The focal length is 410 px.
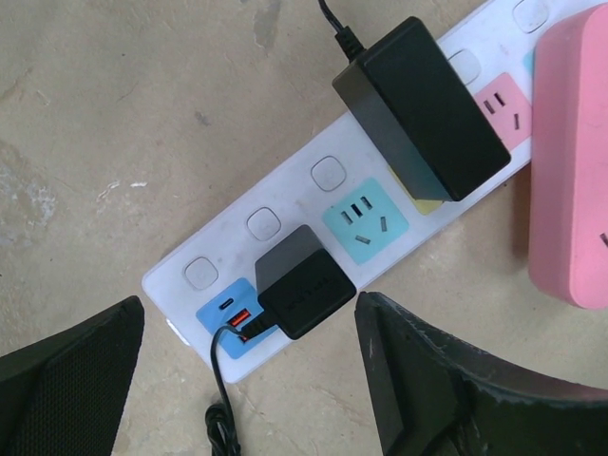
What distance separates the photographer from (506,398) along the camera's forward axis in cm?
6.3

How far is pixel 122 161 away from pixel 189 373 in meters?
0.135

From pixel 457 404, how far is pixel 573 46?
17.7cm

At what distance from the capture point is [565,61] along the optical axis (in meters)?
0.187

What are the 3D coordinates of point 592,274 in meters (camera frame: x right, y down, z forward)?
(0.133, 0.021, 0.195)

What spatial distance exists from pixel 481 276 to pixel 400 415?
168 mm

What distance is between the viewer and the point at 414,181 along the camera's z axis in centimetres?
19.3

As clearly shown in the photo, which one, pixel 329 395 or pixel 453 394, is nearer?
pixel 453 394

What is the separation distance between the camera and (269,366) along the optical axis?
251 mm

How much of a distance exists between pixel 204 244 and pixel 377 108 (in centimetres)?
10.7

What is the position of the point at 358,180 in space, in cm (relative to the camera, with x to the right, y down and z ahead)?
(2.7, -2.4, 21.1)

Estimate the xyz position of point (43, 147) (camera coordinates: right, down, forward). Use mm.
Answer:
(-152, -47, 227)

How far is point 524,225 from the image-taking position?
25.0 centimetres

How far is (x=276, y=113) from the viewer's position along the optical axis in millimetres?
234

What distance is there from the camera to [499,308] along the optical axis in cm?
25.5

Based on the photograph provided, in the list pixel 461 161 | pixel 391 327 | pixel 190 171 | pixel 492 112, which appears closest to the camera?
pixel 391 327

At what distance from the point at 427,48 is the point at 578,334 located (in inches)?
8.16

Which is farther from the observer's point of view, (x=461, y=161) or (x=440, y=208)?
(x=440, y=208)

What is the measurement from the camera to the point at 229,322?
214 mm

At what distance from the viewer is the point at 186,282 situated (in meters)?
0.211

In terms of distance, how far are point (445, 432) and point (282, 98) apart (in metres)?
0.193

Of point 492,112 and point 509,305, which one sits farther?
point 509,305

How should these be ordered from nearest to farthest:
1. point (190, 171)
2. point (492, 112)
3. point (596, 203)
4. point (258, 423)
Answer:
point (596, 203) → point (492, 112) → point (190, 171) → point (258, 423)
